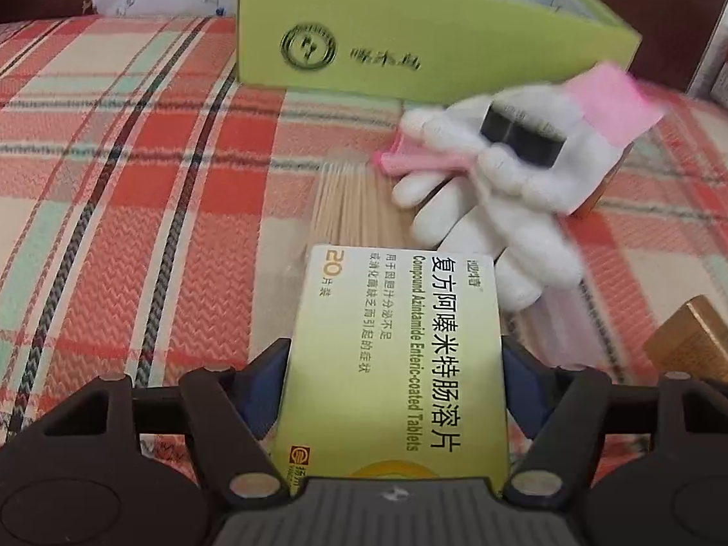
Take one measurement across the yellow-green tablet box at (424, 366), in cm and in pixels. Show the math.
True size ≈ 6.2 cm
Edges: (287, 368), (501, 365)
Size in pixels = √((501 − 287)² + (368 − 365)²) = 214 px
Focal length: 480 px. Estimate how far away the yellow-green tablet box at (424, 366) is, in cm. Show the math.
Distance from the camera = focal length × true size / size in pixels = 480 × 6.2 / 214 = 13.9 cm
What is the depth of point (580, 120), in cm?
26.9
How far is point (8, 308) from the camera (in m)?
0.156
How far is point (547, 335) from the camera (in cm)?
20.5
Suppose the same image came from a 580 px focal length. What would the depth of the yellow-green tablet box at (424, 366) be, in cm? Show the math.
Distance from the camera = focal length × true size / size in pixels = 580 × 6.2 / 214 = 16.8 cm
